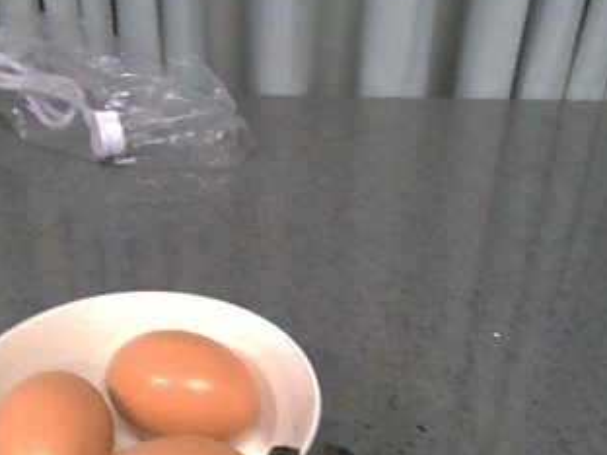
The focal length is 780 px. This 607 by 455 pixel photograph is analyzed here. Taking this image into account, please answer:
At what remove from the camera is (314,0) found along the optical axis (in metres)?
0.645

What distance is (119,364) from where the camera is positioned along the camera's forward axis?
270mm

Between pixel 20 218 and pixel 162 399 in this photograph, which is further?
pixel 20 218

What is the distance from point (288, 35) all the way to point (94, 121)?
0.659 ft

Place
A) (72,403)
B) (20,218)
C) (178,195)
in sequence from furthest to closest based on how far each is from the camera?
(178,195) → (20,218) → (72,403)

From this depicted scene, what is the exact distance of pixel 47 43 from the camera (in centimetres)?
56.0

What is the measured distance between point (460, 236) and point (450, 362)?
12.3cm

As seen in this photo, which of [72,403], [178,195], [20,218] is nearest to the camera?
[72,403]

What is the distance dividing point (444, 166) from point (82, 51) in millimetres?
268

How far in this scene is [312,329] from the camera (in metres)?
0.360

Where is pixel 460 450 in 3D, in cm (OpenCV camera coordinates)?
(5.9, 8.5, 29.3)

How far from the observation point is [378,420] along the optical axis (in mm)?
306

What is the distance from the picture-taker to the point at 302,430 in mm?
240

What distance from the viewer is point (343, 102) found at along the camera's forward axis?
0.654m

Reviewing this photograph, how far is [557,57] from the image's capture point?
26.09 inches

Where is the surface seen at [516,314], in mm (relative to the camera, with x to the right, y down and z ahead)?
(101, 42, 380)

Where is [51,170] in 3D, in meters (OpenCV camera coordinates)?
(-0.169, -0.038, 0.509)

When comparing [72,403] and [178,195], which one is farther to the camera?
[178,195]

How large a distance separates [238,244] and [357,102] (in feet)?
0.862

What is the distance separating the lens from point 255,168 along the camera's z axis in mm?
526

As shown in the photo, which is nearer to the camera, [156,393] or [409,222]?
[156,393]

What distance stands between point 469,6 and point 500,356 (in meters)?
0.394

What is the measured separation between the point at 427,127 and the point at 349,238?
7.73 inches
